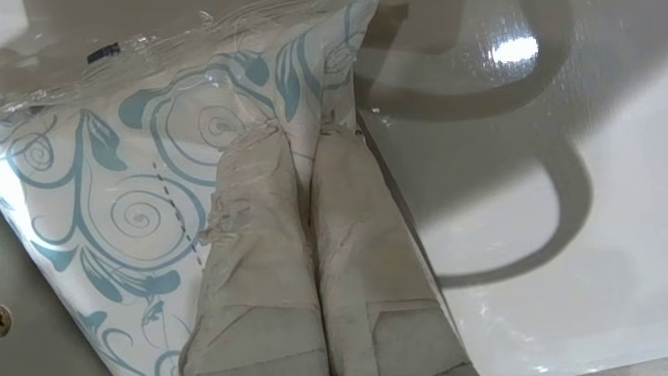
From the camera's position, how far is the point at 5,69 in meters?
0.152

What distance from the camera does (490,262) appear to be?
0.185 m

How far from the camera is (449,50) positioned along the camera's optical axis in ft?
0.483

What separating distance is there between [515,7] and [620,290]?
9.4 cm

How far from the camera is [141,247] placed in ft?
0.459

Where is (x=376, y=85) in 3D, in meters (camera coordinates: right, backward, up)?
(0.010, -0.153, 0.026)

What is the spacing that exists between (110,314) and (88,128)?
5.1 cm

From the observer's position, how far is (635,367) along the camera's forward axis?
0.205 metres

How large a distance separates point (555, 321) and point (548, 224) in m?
0.039

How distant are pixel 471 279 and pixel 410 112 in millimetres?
61

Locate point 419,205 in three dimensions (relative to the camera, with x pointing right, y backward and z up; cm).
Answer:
(2.3, -17.4, -0.5)

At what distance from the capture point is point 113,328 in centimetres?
15.1

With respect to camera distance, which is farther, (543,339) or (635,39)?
(543,339)

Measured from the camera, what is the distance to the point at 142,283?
0.474ft

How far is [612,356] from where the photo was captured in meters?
0.203

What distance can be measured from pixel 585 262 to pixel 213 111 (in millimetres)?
118

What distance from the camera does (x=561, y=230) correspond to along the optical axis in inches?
6.93

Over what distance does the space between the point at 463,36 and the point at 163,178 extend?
77 mm

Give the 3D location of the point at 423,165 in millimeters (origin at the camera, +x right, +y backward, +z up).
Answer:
(23, -167, 6)

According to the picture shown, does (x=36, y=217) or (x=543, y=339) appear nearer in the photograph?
(x=36, y=217)
